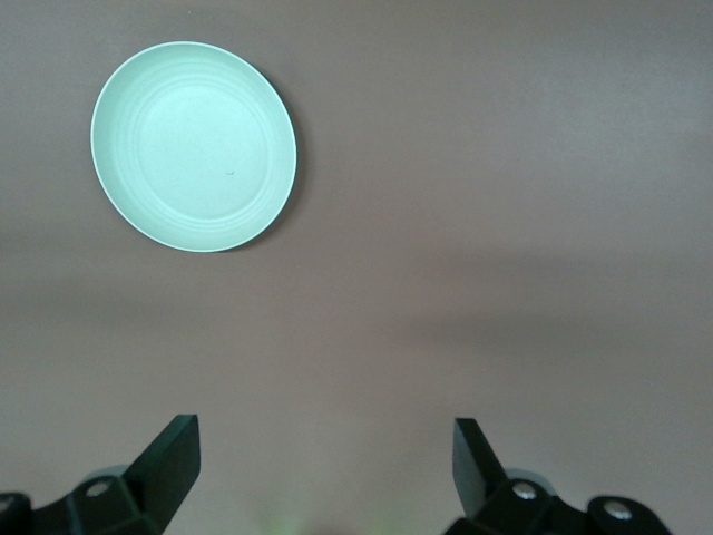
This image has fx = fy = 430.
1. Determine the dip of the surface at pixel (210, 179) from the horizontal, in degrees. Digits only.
1
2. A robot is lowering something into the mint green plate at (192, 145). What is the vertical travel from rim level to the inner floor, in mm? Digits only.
24
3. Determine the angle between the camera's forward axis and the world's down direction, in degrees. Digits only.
15
